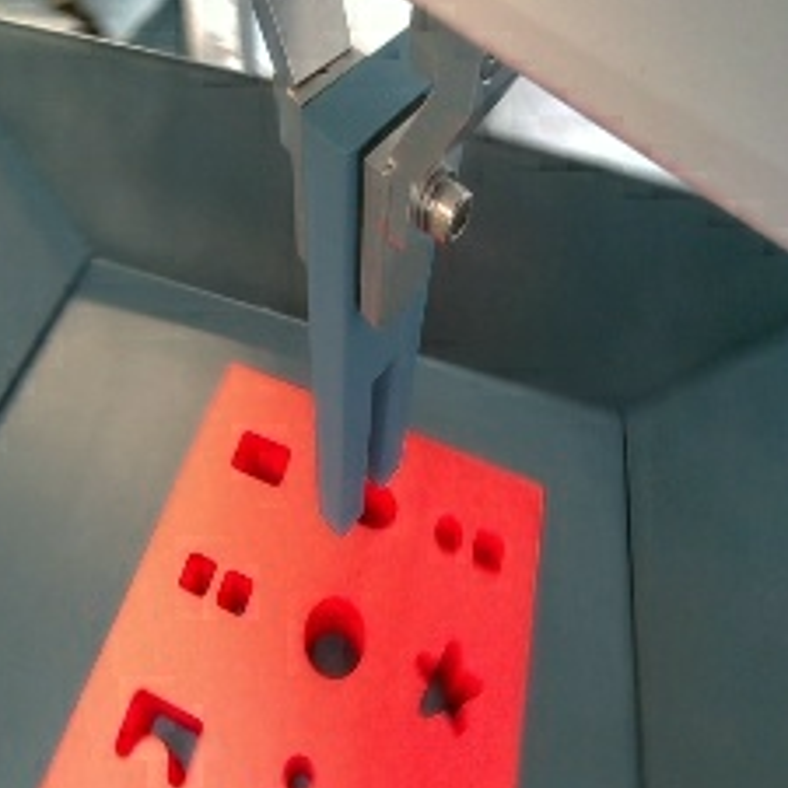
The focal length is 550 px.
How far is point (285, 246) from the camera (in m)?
0.457
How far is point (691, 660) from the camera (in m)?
0.334
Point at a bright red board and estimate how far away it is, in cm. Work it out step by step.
Location: (239, 576)
Endpoints: (130, 586), (519, 736)
Apparent span = √((519 - 130)² + (736 - 586)²) = 417 px
Physical span ≈ 23.0 cm
Distance = focal length · physical span / apparent span = 550 · 23.0 / 417 = 30.3 cm
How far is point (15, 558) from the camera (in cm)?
38.0
